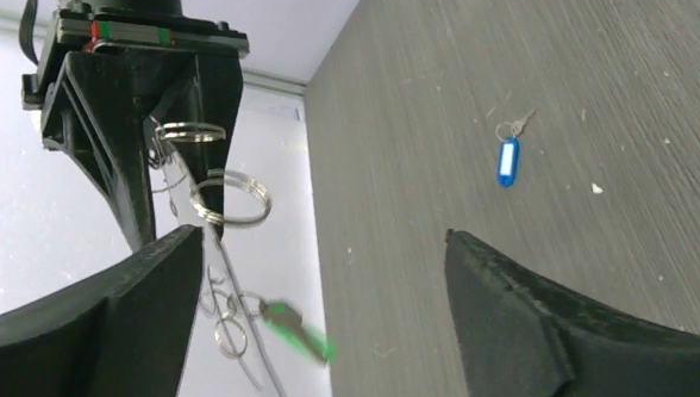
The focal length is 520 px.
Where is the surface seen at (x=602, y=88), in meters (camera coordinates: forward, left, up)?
(0.416, -0.203, 0.088)

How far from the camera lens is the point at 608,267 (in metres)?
0.394

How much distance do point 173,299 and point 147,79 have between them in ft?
0.430

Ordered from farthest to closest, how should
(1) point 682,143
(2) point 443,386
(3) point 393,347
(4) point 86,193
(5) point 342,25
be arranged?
(5) point 342,25 > (4) point 86,193 > (3) point 393,347 > (2) point 443,386 > (1) point 682,143

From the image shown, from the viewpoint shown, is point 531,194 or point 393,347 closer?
point 531,194

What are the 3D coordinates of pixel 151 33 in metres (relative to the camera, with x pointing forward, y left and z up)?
(0.204, 0.081, 0.067)

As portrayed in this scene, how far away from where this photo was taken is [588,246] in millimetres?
413

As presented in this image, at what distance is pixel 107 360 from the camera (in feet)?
0.284

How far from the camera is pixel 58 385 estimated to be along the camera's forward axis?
0.233ft

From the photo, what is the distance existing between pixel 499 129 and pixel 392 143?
0.674ft

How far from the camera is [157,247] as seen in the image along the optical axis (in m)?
0.125

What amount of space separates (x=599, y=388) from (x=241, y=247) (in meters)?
0.815

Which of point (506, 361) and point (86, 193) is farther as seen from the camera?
point (86, 193)

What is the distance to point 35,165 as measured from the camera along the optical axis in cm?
76.8

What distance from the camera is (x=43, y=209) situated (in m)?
0.744

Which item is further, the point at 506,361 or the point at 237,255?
the point at 237,255

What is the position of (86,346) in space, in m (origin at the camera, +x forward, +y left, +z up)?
(0.079, 0.041, -0.023)

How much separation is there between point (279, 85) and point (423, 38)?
1.457 ft

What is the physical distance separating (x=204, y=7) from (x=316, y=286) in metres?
0.514

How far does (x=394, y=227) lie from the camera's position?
0.670 m

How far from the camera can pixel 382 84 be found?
2.458 ft

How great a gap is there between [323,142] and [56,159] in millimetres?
434

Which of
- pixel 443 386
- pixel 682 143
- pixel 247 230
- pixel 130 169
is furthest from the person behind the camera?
pixel 247 230
